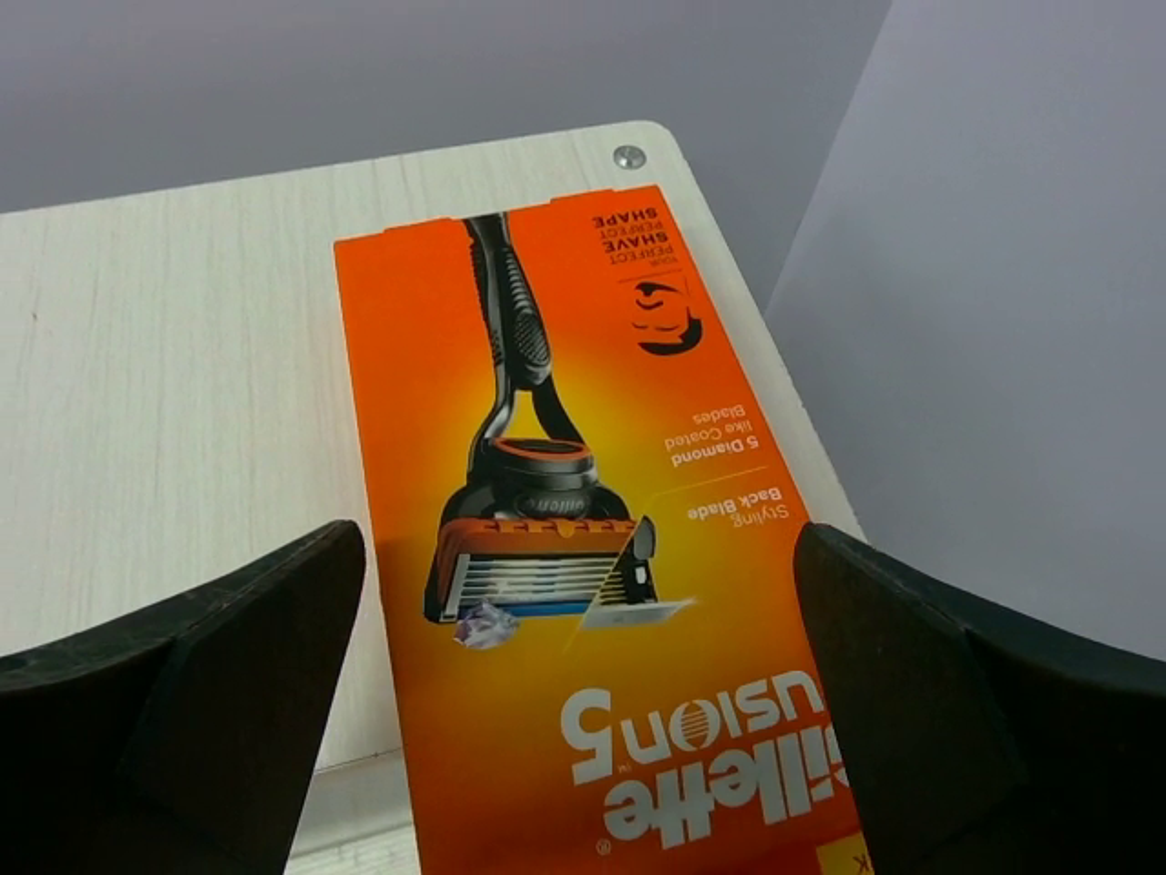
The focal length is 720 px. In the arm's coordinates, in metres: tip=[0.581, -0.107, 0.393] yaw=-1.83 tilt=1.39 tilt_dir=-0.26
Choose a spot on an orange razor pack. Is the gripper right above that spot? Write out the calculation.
Orange razor pack: at (547, 365)
Where the gripper would land: (564, 550)
Offset right in the image ≈ -0.005 m
Offset up in the image ≈ 0.050 m
Image right, in the arm's axes = (cos(yaw), sin(yaw)) = (cos(-1.83), sin(-1.83)) = (-0.256, -0.967)
Image up, in the arm's axes = (-sin(yaw), cos(yaw)) = (0.967, -0.256)
Move = offset right · image right + offset up · image up = -0.005 · (-0.256, -0.967) + 0.050 · (0.967, -0.256) = (0.050, -0.008) m
Target = tip + move = (0.581, -0.107) + (0.050, -0.008) = (0.631, -0.115) m
Length of the move = √(0.050² + (-0.008)²) = 0.051 m
Lined up (within 0.02 m)? 0.051 ≥ 0.02, so no
